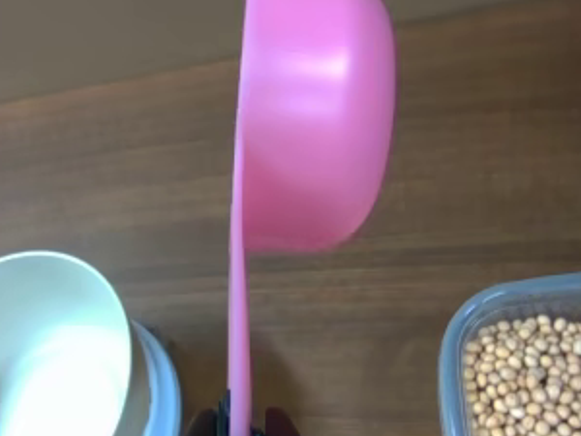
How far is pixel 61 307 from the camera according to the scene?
402mm

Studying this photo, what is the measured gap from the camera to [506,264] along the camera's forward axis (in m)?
0.406

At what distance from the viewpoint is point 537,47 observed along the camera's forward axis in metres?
0.496

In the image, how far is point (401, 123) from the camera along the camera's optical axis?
490 millimetres

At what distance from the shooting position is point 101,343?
15.52 inches

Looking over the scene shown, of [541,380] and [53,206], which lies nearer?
[541,380]

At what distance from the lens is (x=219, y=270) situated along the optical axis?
45.8 centimetres

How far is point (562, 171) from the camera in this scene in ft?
1.420

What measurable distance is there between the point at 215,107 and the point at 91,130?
0.410ft

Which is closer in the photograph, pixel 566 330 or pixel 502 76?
pixel 566 330

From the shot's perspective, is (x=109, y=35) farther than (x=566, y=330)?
Yes

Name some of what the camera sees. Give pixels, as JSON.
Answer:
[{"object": "pink scoop", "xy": [306, 92]}]

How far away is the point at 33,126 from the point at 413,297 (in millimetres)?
412

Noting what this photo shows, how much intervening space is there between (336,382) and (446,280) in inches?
3.79

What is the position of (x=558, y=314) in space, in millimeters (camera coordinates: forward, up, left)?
(325, -48, -133)

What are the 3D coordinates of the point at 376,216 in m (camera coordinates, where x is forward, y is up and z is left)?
(0.450, 0.002, -0.060)

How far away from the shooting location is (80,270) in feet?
1.190

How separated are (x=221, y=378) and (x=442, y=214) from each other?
0.185 meters
